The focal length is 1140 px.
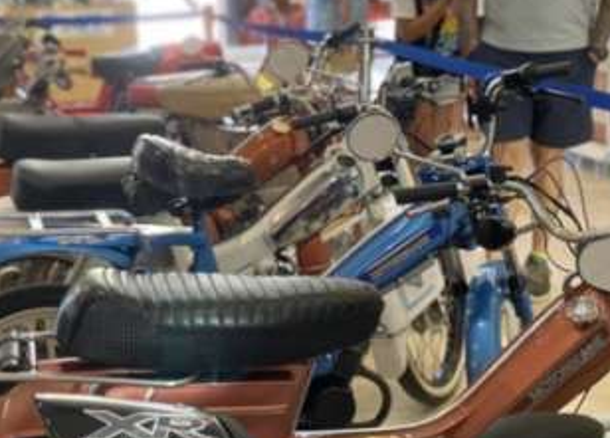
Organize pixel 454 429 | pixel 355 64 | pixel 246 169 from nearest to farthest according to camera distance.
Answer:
pixel 454 429, pixel 246 169, pixel 355 64

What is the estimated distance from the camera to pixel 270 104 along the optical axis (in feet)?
11.3

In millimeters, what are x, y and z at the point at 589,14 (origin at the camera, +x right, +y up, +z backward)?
(963, 700, -3977)

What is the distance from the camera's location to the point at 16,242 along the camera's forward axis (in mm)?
2768

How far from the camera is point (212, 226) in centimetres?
330

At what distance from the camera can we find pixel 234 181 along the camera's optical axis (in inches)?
115

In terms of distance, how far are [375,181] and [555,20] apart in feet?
4.37

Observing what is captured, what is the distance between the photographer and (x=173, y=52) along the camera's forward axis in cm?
541

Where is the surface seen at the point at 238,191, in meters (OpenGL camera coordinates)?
(-0.17, 0.07, -2.94)

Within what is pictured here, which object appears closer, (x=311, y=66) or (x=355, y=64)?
(x=311, y=66)

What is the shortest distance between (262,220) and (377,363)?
504 millimetres

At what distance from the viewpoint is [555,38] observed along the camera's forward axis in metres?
3.91

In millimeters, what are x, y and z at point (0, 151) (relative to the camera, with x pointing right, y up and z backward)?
(-981, 216, -3595)

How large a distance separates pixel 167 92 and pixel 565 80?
55.9 inches

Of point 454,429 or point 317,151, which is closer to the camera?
point 454,429

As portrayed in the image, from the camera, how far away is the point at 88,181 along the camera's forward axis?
3.11m

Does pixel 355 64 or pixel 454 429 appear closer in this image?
pixel 454 429

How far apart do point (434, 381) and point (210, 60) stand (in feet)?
8.05

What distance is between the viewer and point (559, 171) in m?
4.68

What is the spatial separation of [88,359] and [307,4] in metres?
4.92

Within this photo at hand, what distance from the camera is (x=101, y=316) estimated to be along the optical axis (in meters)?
1.73

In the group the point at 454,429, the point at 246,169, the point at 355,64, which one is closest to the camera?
the point at 454,429

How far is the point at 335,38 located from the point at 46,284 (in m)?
1.32
